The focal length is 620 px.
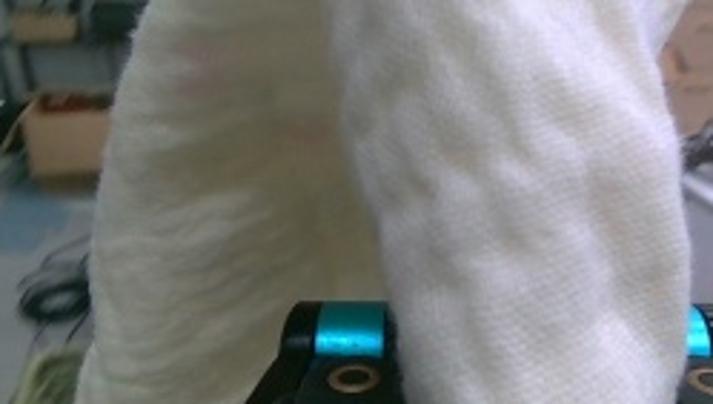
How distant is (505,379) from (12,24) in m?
3.062

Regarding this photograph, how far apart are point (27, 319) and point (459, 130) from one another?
76.93 inches

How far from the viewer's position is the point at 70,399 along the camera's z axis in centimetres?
34.8

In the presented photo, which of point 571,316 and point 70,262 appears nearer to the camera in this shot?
point 571,316

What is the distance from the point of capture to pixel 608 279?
63 millimetres

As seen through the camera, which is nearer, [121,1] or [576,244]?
[576,244]

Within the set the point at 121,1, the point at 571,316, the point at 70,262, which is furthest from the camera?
the point at 121,1

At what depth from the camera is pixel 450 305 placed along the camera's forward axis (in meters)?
0.064

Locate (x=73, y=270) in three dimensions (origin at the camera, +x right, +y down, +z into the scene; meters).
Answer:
(-0.842, 0.212, 1.974)

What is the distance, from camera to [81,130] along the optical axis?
2388 millimetres

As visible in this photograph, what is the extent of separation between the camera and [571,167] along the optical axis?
0.064 m

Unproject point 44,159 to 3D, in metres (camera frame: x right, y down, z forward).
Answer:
(-1.107, -0.147, 2.403)

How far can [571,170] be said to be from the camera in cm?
6.4

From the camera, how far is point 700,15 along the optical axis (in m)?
2.689

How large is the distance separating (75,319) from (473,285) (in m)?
1.873

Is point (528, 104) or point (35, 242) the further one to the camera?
point (35, 242)

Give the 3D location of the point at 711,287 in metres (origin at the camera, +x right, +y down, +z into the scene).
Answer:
(1.093, 0.261, 1.778)

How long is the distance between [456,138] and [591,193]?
0.051 ft

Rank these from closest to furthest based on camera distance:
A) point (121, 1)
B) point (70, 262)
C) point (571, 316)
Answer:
1. point (571, 316)
2. point (70, 262)
3. point (121, 1)

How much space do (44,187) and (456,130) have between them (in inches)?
108.78

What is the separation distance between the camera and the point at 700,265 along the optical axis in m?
1.903

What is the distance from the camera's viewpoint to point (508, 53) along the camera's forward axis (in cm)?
6.6
